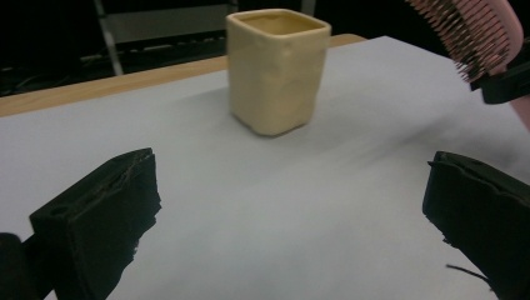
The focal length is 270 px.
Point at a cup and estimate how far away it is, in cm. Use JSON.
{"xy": [278, 69], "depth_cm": 24.4}
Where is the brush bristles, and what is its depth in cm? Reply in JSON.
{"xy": [476, 34], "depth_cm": 18.9}
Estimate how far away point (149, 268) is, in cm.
18.3
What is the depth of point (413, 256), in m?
0.20
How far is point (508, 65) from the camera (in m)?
0.21
